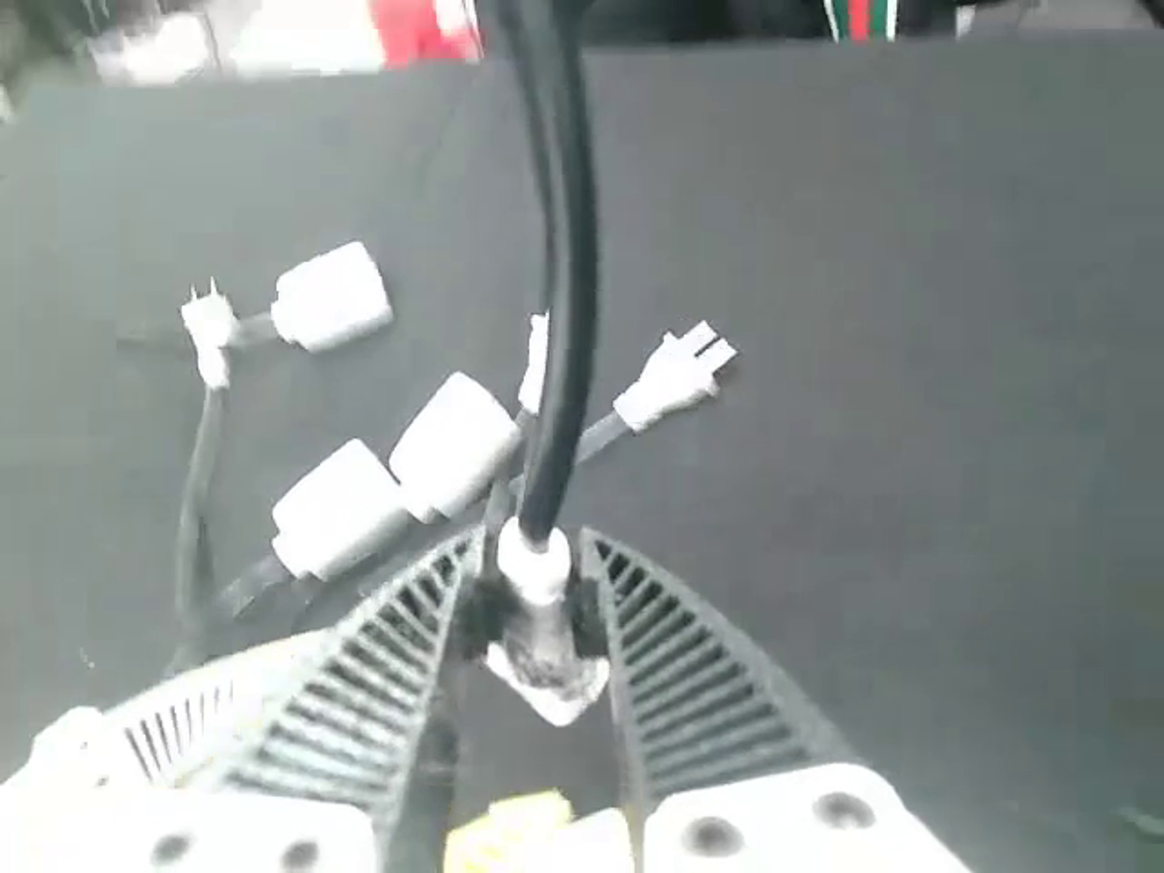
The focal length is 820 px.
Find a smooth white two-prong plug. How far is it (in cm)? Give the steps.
Pixel: (208, 317)
Edge pixels: (193, 341), (238, 326)
Span in the image = √((238 − 193)² + (341 − 326)²) = 47 px
Actual span ≈ 2.4 cm
Depth = focal length × actual span ÷ span in the image = 820 × 2.4 ÷ 47 = 41.9 cm
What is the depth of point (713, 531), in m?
0.31
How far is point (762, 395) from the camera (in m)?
0.33
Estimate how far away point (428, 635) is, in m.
0.10
